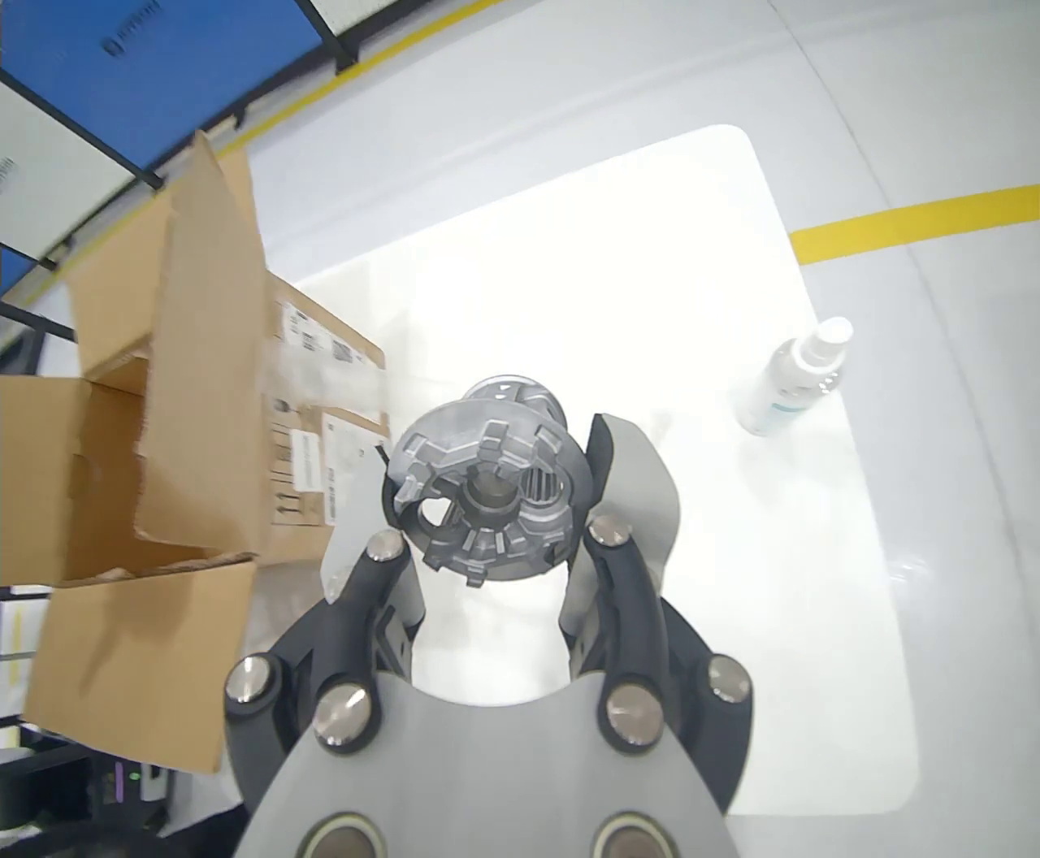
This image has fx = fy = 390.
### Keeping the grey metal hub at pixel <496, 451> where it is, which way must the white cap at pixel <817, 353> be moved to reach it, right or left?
Left.

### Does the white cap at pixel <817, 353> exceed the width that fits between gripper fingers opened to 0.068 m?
No.

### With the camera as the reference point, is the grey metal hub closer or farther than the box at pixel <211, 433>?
Closer.

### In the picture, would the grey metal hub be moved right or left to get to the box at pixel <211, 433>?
Left.

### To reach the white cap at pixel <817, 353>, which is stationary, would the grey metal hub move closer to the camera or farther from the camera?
Farther.

